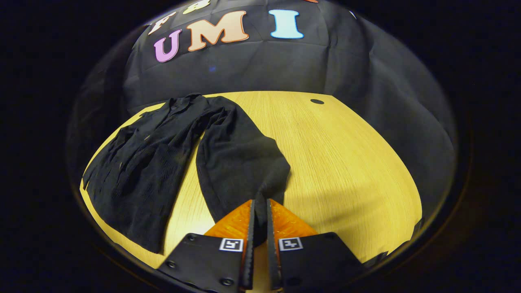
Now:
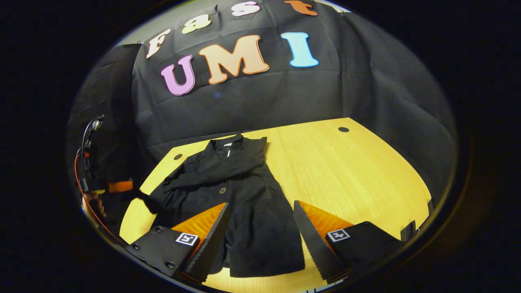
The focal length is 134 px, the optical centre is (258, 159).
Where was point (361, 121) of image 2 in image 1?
[347, 102]
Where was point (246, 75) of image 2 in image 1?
[224, 44]
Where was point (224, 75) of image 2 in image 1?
[203, 44]
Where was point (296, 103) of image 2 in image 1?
[269, 72]
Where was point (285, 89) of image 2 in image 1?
[260, 57]
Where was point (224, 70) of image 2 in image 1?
[204, 39]
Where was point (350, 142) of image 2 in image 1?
[312, 109]
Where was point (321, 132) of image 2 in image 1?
[283, 97]
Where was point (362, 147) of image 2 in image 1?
[326, 116]
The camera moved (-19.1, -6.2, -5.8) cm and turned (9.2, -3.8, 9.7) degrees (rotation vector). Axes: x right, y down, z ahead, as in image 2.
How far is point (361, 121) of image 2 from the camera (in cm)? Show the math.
Same point in image 1: (347, 102)
Lens distortion: too large to triangulate
Depth ≈ 64.3 cm
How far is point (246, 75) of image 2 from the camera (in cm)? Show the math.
Same point in image 1: (224, 44)
Lens distortion: too large to triangulate
Depth ≈ 60.5 cm
